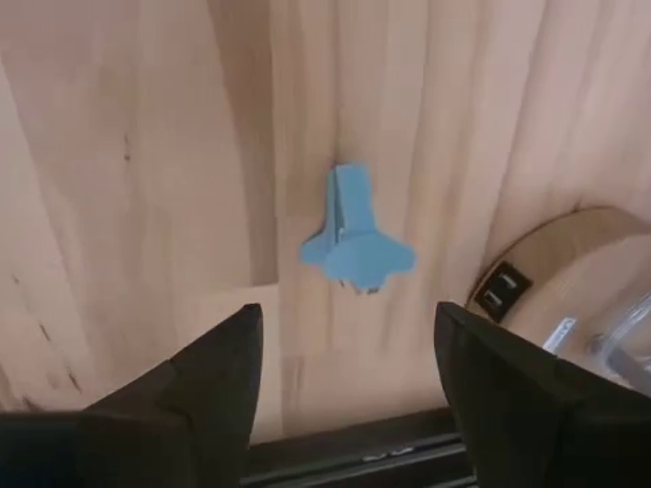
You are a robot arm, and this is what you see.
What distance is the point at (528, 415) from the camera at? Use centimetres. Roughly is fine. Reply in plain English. Looking through the camera, the point at (528, 415) is about 7 centimetres away.
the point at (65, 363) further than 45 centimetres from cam no
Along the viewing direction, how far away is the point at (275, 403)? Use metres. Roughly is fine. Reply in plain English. The z-distance from the camera to the point at (275, 403) is 0.25 metres.
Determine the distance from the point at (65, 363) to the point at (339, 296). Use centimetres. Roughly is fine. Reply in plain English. As the crow flies, the point at (65, 363) to the point at (339, 296) is 13 centimetres.
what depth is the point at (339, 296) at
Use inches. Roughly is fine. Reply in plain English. Looking through the camera, the point at (339, 296) is about 9 inches away.
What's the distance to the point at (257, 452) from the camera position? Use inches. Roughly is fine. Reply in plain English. The camera sees the point at (257, 452) at a depth of 10 inches.
